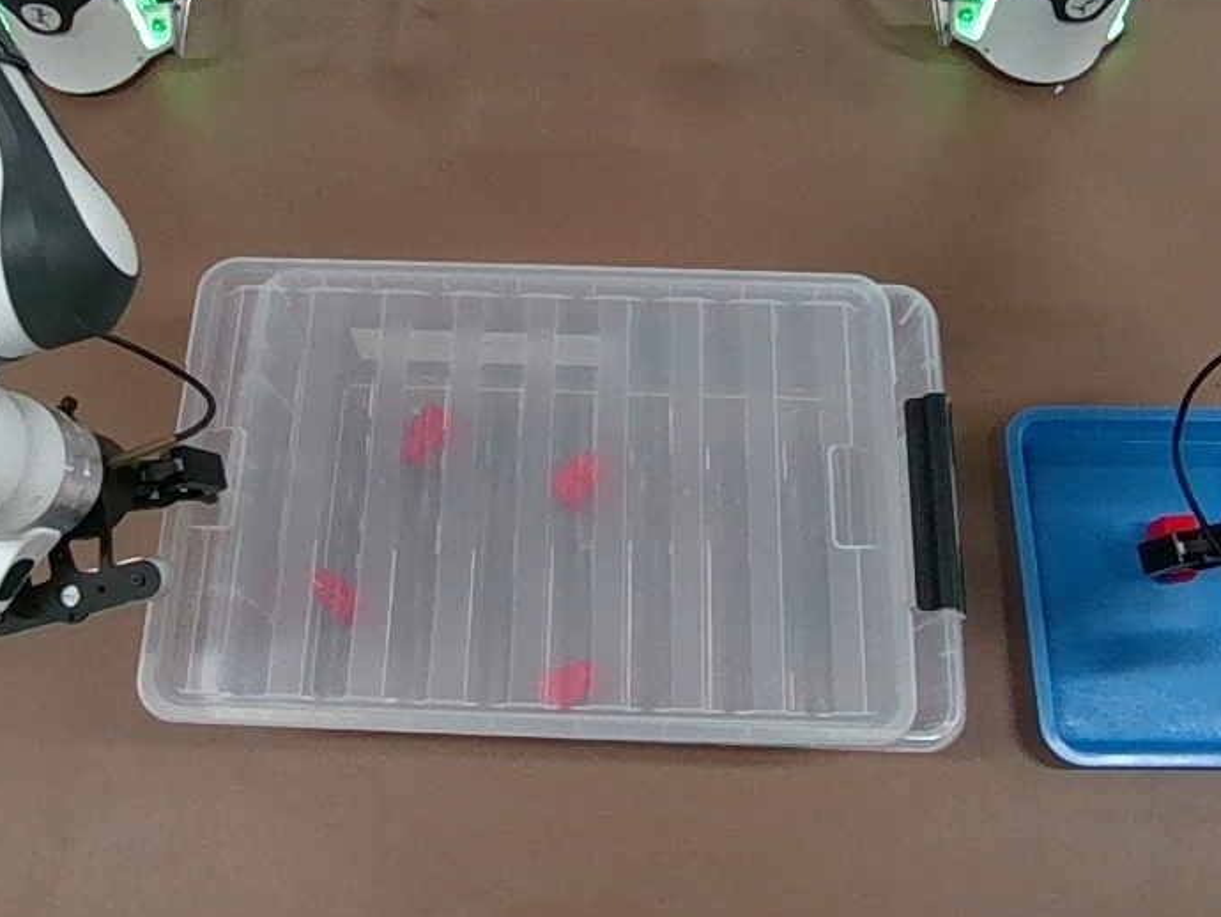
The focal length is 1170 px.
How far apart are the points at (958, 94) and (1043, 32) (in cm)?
10.3
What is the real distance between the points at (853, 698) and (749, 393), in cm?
25.8
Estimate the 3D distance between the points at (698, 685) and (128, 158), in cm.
85.6
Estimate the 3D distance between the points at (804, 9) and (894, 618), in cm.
76.8
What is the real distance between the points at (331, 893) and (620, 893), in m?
0.248
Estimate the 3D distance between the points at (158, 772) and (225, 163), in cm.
64.1
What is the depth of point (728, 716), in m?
0.866
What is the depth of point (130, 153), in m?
1.282
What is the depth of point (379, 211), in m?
1.243
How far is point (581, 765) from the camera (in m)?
1.038
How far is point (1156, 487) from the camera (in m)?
1.117
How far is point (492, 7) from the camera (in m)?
1.329
